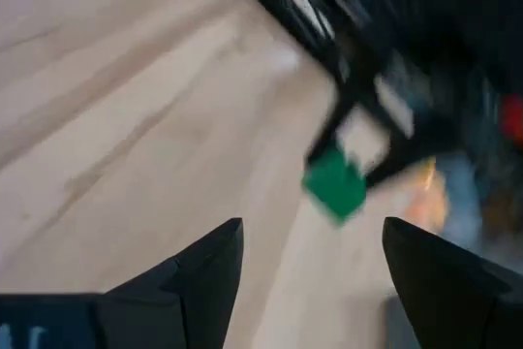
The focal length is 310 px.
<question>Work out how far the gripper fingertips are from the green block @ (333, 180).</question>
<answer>Around 5.9 centimetres</answer>
